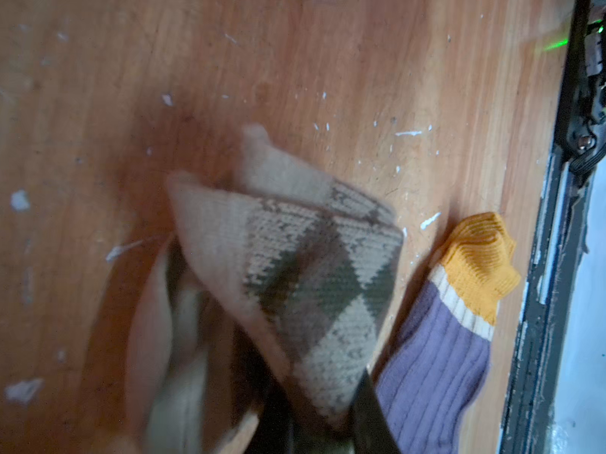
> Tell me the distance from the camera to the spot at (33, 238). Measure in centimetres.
7.5 centimetres from the camera.
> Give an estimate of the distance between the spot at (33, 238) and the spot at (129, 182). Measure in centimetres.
That's roughly 2.7 centimetres.
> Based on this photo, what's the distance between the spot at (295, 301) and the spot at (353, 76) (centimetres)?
roughly 10.2 centimetres
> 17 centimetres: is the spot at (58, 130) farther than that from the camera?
No.
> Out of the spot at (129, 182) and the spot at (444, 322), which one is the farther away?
Probably the spot at (444, 322).
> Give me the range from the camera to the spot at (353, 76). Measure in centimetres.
Around 11.7 centimetres.
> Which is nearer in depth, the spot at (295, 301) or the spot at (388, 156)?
The spot at (295, 301) sits closer.
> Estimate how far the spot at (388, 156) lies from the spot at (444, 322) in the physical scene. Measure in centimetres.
It's about 10.0 centimetres.
